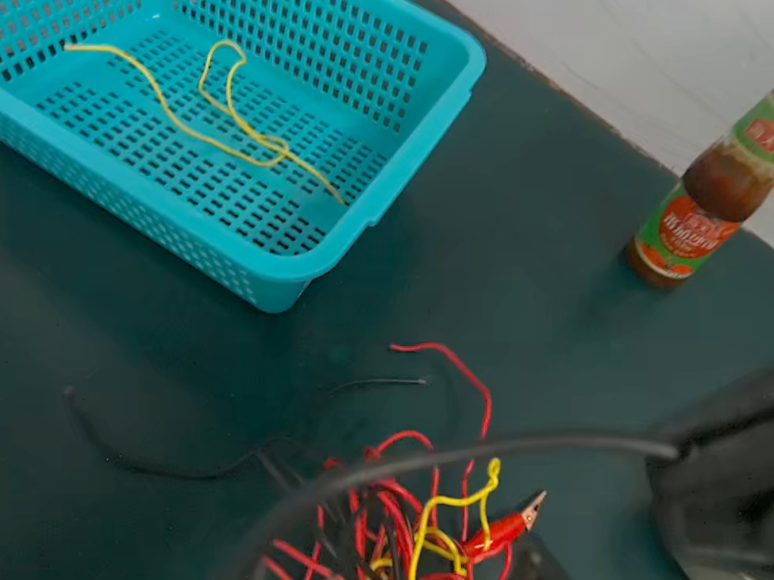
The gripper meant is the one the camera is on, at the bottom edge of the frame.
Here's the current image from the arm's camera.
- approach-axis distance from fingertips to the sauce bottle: 28.1 cm.
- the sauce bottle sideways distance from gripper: 23.8 cm to the right.
